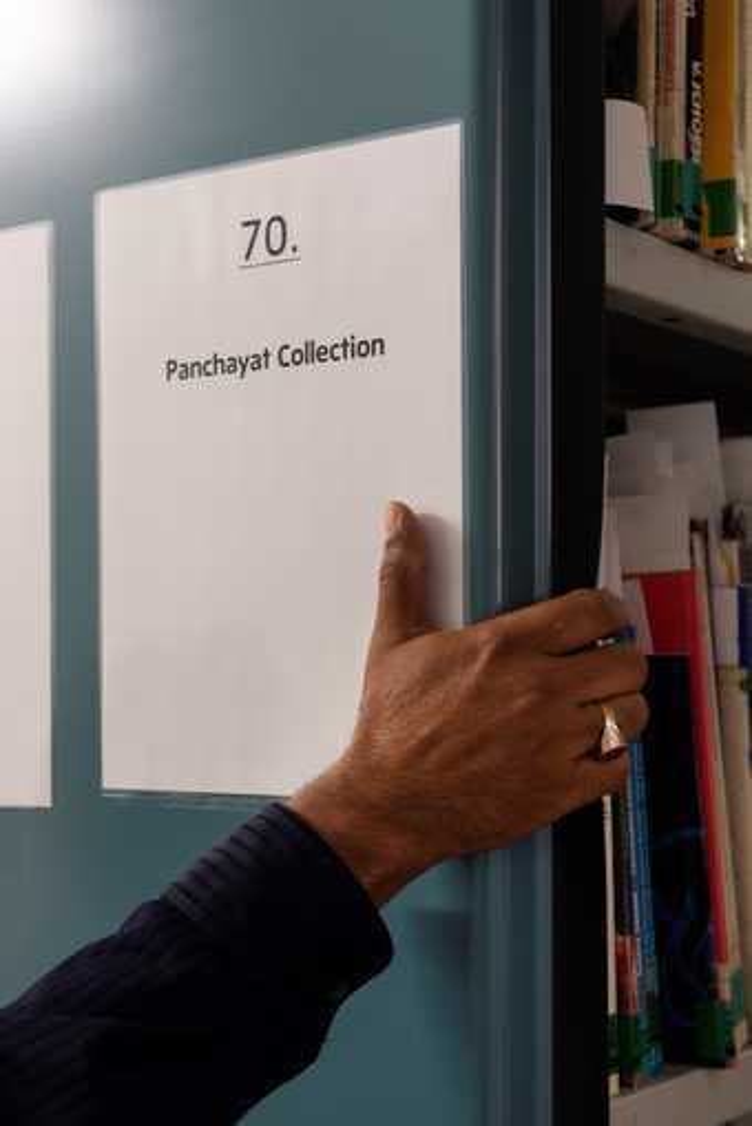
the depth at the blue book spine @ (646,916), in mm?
1370
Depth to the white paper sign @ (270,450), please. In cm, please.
126.6
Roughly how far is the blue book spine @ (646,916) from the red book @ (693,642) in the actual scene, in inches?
5.9
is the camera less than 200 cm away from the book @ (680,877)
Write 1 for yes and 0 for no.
1
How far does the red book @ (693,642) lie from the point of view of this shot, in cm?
142.5
